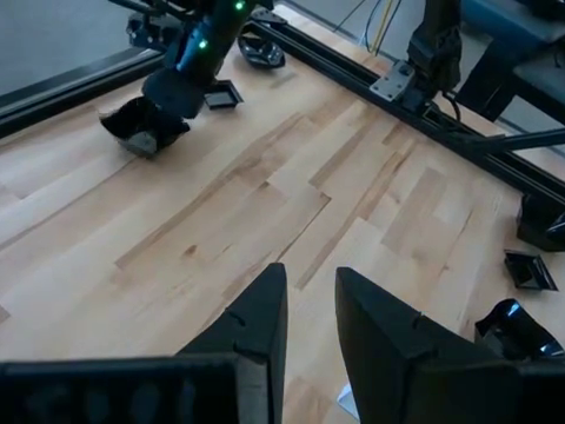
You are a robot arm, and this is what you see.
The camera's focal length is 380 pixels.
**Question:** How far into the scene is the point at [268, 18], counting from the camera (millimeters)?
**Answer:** About 807 millimeters.

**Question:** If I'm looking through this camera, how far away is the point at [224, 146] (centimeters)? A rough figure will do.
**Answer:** The camera is 56 centimeters from the point at [224, 146].

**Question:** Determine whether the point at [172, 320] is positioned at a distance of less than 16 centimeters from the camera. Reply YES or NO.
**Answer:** NO

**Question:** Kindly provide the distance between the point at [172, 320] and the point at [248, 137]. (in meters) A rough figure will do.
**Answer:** It comes to 0.31 meters.

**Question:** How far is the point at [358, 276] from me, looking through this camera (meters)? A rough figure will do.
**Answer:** Maybe 0.10 meters.

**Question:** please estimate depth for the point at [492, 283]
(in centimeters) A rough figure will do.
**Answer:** That's 52 centimeters.

